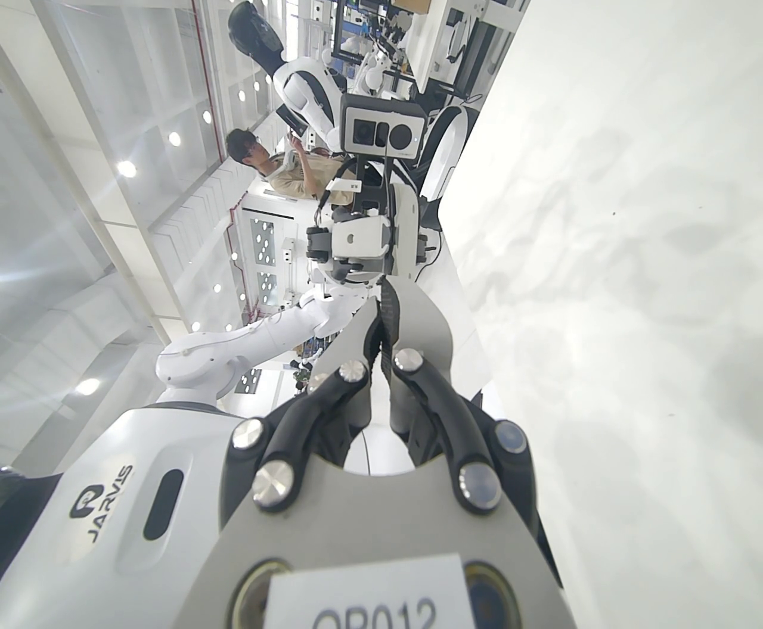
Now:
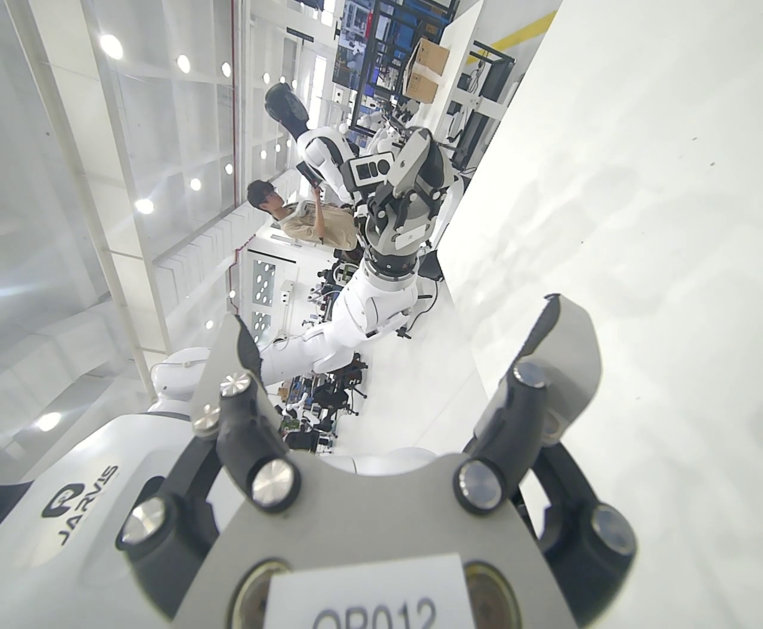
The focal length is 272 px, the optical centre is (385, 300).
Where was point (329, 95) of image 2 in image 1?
[307, 11]
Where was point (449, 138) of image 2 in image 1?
[450, 57]
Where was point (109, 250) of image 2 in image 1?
[101, 220]
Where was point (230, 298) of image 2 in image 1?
[233, 260]
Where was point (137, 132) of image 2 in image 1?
[98, 82]
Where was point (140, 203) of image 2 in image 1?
[121, 166]
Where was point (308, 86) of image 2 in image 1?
[281, 1]
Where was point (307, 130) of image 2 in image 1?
[284, 63]
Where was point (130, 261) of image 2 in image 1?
[125, 230]
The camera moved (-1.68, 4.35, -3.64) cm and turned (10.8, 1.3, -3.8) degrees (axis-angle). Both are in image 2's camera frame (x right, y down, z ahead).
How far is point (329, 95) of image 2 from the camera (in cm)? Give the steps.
In image 1: (307, 11)
Lens distortion: small
Without the rotation = (307, 11) rotated by (-10.8, -1.3, 3.8) degrees = (328, 98)
Disparity in y = 98 − 95 = 3 px, too small to triangulate
Depth by eye ≈ 458.0 cm
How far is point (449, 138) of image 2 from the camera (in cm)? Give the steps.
In image 1: (450, 57)
Lens distortion: small
Without the rotation = (450, 57) rotated by (-10.8, -1.3, 3.8) degrees = (448, 141)
Disparity in y = 141 − 138 = 3 px, too small to triangulate
Depth by eye ≈ 242.5 cm
